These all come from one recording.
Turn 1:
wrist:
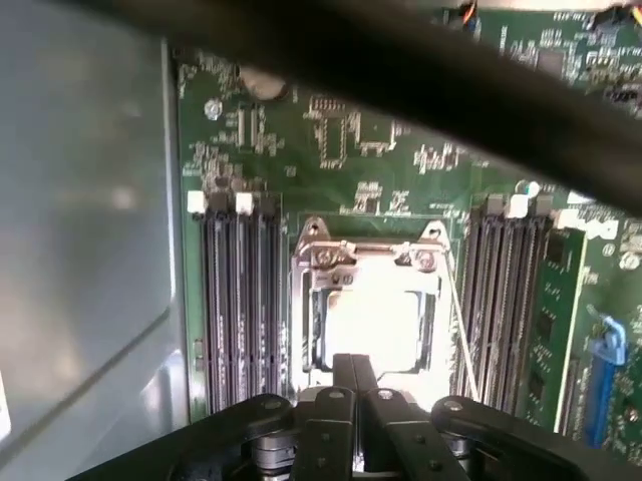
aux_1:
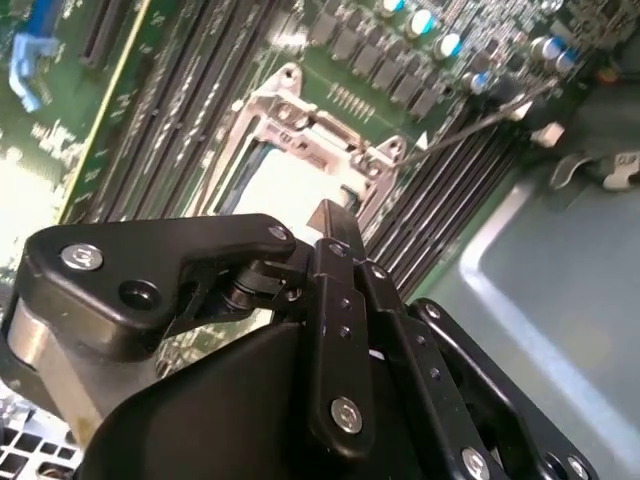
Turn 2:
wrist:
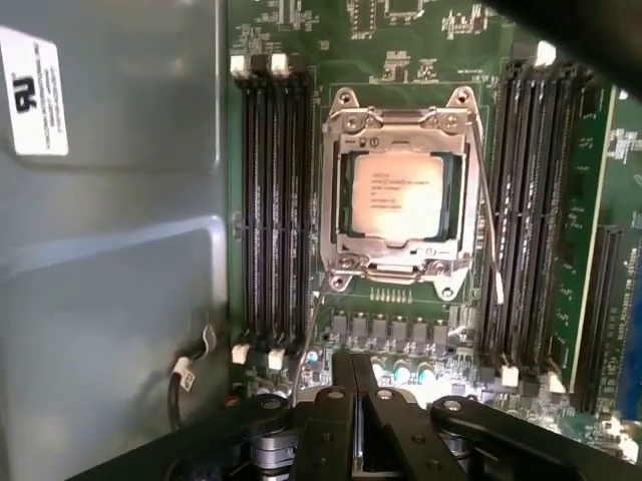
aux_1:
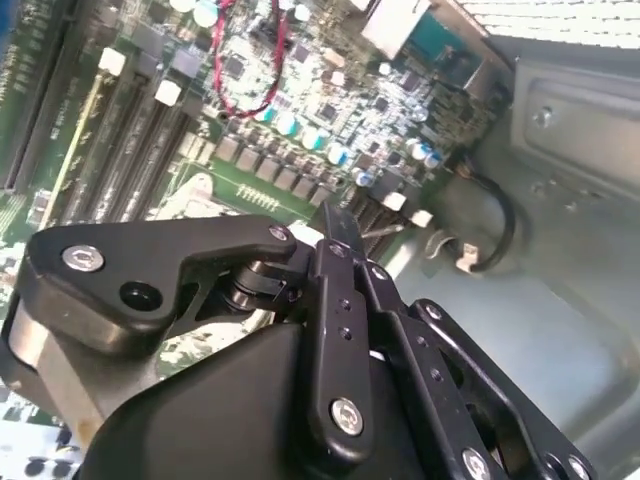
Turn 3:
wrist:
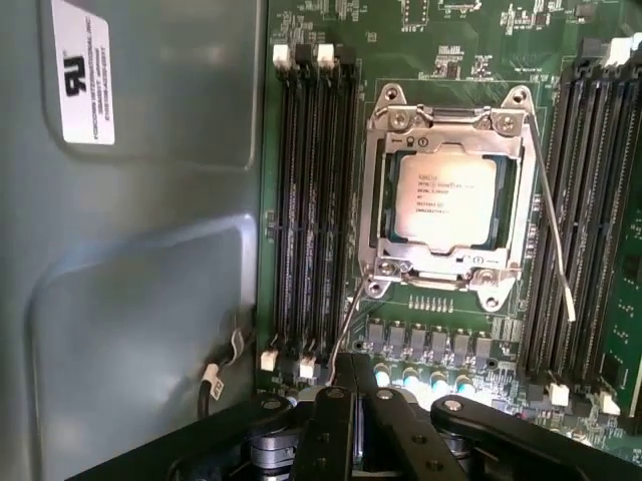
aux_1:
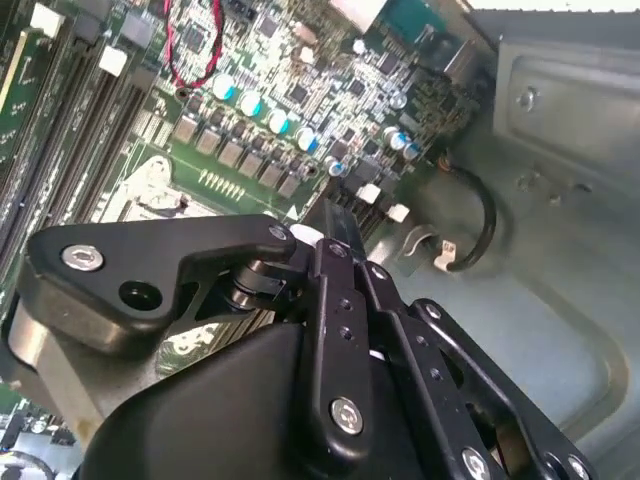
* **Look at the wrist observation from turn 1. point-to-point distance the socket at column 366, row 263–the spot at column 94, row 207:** 11.0 cm
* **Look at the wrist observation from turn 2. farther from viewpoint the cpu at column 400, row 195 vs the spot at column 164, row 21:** the cpu at column 400, row 195
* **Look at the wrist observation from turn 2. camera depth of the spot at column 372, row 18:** 18.7 cm
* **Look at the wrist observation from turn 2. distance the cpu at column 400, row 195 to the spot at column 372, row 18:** 8.6 cm
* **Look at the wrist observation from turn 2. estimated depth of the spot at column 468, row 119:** 18.3 cm
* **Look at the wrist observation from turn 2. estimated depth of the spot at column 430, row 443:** 8.6 cm
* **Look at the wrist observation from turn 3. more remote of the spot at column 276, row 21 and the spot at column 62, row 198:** the spot at column 276, row 21
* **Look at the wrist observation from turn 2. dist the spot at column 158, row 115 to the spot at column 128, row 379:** 10.6 cm
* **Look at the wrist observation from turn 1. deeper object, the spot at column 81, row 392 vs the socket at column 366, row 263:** the socket at column 366, row 263
